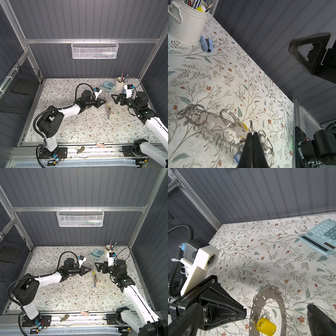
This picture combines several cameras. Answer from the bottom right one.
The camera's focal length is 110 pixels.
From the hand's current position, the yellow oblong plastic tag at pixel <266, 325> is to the right.
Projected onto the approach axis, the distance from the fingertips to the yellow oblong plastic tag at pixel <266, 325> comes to 2in.
